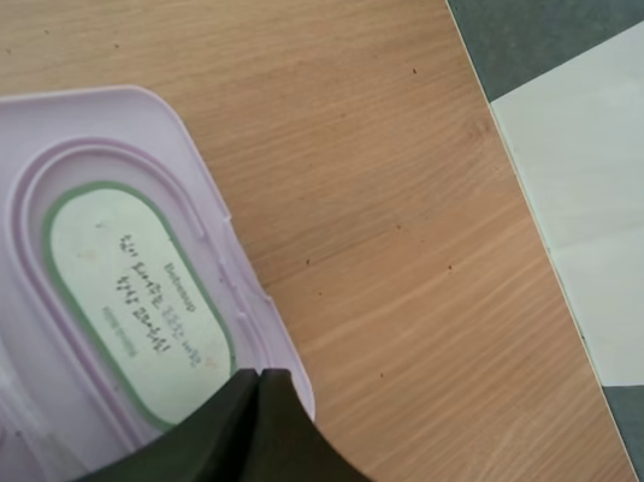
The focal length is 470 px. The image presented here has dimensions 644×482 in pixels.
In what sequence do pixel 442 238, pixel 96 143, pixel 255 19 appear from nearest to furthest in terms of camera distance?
pixel 96 143
pixel 255 19
pixel 442 238

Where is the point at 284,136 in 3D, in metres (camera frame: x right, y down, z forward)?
(-0.015, -0.041, 0.184)

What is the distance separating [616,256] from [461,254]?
72mm

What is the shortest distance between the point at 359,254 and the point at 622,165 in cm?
11.9

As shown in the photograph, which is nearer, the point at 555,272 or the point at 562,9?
the point at 562,9

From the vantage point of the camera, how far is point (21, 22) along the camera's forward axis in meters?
0.15

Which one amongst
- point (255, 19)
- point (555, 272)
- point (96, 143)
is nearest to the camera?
point (96, 143)

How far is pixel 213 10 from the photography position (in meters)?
0.18

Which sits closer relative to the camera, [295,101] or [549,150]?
[295,101]

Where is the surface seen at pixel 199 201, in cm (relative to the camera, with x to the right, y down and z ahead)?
(-4.2, -1.4, 16.1)

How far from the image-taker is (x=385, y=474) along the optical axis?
0.594 ft

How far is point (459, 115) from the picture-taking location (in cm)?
22.0

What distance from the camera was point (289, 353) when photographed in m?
0.17

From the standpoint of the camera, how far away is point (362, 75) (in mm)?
202

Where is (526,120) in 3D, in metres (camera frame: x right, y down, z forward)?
(0.096, -0.056, 0.221)

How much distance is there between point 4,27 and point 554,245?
242 mm

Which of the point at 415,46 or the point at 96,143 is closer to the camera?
the point at 96,143

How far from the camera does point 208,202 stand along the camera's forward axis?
165mm

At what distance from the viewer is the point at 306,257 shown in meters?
0.18

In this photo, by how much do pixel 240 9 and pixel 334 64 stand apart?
43mm

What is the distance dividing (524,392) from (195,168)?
0.577 feet

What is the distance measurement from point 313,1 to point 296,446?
18.1 centimetres

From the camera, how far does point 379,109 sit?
203mm
